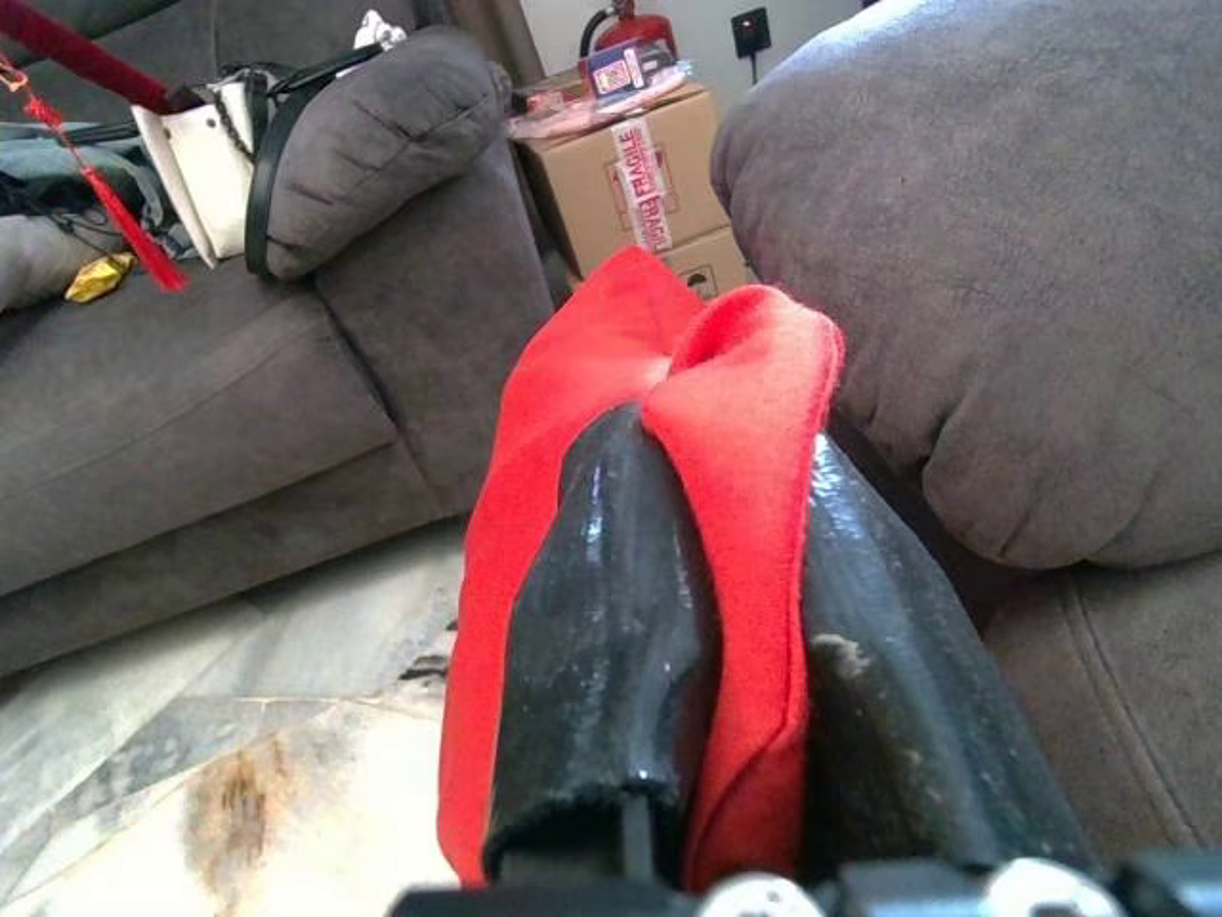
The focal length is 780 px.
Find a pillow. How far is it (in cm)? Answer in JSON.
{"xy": [401, 125], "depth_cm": 68.7}
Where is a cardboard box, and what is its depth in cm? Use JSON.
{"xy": [617, 186], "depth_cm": 94.8}
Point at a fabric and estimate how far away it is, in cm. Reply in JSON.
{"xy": [770, 371], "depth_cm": 6.5}
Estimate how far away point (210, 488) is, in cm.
84.6
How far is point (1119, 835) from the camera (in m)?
0.22
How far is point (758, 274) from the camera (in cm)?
31.5
